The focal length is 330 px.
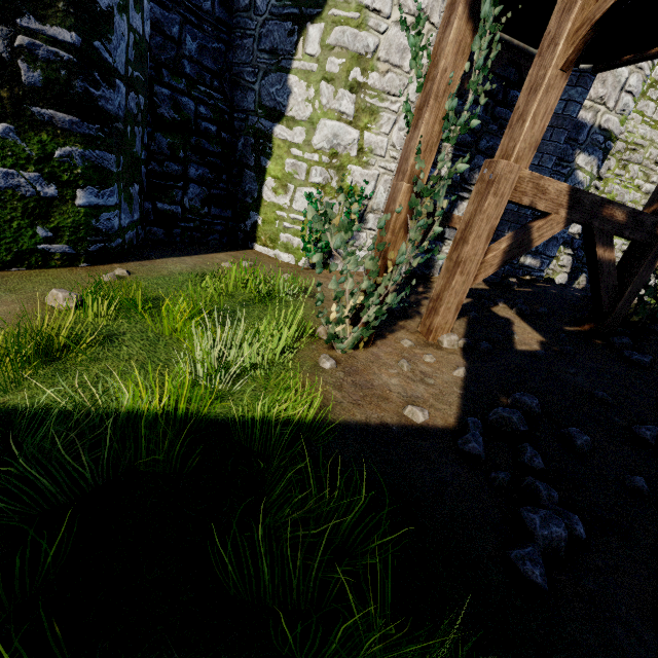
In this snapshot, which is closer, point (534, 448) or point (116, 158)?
point (534, 448)

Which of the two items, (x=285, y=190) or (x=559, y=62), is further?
(x=285, y=190)

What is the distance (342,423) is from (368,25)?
22.6 feet

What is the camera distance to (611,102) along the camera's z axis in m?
7.39

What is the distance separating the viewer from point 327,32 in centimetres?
591

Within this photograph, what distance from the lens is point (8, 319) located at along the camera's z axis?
3053mm

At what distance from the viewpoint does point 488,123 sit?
22.9ft

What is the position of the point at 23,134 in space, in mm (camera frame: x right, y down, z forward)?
(-3272, -2084, 3520)

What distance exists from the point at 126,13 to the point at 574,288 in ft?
35.9

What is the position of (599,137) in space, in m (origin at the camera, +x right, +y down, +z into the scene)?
(6.34, -4.49, 7.70)

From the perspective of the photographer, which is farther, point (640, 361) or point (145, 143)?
point (145, 143)

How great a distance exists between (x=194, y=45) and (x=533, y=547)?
357 inches

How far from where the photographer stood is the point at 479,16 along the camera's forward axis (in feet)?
10.1

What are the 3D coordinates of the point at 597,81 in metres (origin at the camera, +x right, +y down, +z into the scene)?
(5.83, -5.36, 7.13)

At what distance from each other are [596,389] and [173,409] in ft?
16.5

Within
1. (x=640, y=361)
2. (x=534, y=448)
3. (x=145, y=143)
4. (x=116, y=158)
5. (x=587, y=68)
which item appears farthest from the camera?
(x=587, y=68)

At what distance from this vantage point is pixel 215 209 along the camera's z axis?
293 inches

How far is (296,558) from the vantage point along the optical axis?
174 centimetres

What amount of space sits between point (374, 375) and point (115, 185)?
450 cm

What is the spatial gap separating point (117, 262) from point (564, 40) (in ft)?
20.8

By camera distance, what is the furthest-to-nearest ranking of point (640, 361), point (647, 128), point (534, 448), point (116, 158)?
point (647, 128) > point (640, 361) > point (116, 158) > point (534, 448)

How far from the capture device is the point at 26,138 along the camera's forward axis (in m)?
3.55

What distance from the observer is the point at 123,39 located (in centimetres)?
430
